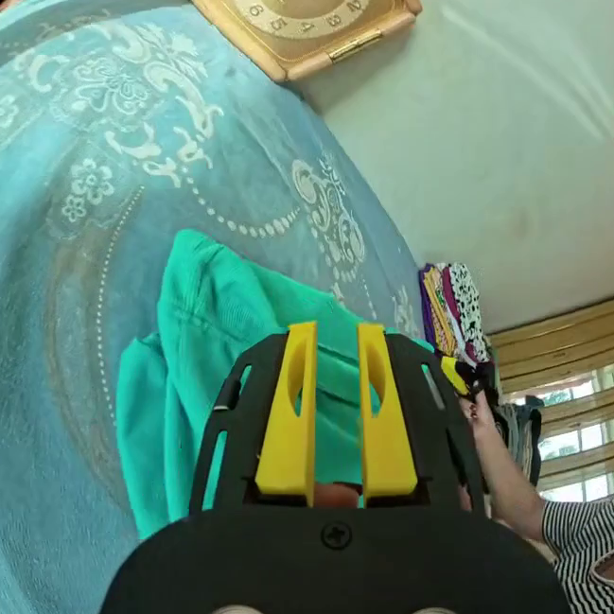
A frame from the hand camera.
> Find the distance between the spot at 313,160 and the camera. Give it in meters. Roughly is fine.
About 0.54 m.
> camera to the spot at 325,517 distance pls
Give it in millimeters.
The spot at 325,517 sits about 46 mm away.
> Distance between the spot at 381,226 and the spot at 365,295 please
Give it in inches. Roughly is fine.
Roughly 14 in in a straight line.
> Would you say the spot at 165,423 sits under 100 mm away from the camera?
no
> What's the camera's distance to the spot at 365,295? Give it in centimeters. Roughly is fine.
I'd estimate 56 cm.
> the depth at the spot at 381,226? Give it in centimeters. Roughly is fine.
81 cm from the camera.
